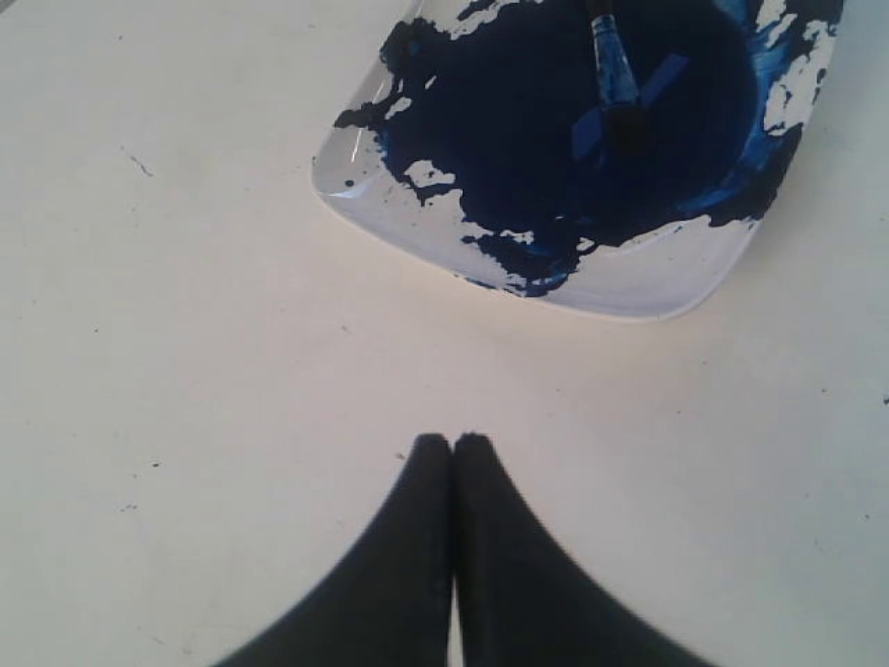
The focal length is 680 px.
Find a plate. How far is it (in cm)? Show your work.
Position in the image: (639, 291)
Edges: (313, 159), (791, 159)
Apparent span = 791 − 313 = 478 px
Real span ≈ 24.1 cm
Distance from the camera = focal length × real span ÷ apparent span = 680 × 24.1 ÷ 478 = 34.3 cm
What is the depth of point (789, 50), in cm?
34.7
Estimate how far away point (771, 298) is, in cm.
31.0
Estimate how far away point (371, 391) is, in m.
0.340
